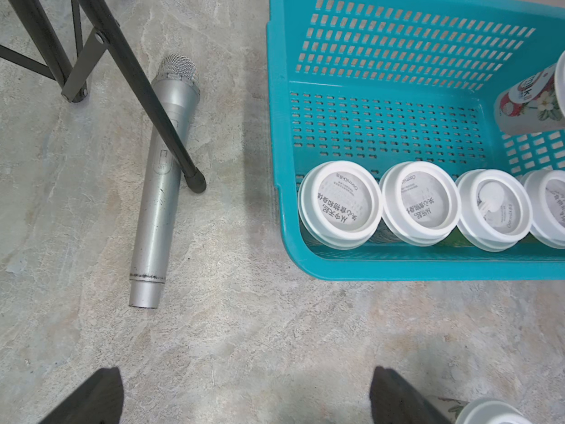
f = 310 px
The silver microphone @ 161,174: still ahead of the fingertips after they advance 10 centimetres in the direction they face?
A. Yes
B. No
A.
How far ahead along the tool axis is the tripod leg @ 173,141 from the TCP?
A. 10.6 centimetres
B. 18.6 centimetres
B.
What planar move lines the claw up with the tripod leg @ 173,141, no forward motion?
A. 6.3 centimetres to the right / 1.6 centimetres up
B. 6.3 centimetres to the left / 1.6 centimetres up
B.
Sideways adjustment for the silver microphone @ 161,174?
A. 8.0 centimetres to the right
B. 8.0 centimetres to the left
B.
